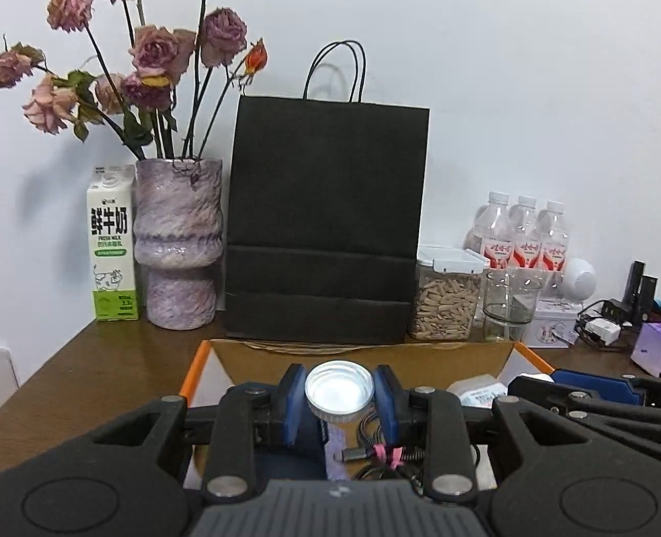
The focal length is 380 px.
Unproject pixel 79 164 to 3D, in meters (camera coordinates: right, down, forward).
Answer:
(-0.444, -0.186, 0.558)

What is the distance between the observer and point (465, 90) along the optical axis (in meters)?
0.558

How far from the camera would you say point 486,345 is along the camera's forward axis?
14.91 inches

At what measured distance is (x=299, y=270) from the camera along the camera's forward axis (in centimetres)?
50.7

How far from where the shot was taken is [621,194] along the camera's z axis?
2.011 feet

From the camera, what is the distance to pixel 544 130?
57.8cm

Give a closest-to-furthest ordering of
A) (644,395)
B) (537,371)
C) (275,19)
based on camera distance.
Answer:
(644,395), (537,371), (275,19)

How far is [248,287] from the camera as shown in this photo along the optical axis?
19.96 inches

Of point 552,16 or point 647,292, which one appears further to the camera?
point 647,292

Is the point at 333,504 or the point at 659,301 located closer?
the point at 333,504

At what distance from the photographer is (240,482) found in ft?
0.195

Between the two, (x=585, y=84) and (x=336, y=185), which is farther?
(x=585, y=84)

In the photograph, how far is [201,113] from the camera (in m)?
0.542

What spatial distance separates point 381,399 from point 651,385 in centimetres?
16.0

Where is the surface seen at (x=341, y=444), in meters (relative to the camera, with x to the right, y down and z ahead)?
(0.008, 0.148, 0.301)

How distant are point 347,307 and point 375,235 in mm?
104

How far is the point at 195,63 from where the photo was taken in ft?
1.254

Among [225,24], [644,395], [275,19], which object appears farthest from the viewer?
[275,19]

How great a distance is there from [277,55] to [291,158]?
0.666 feet

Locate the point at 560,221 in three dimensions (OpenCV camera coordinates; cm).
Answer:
(41.1, -8.6, 59.7)

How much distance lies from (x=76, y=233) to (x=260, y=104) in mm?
416

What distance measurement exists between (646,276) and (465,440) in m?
0.839

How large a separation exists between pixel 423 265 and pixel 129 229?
0.421 metres
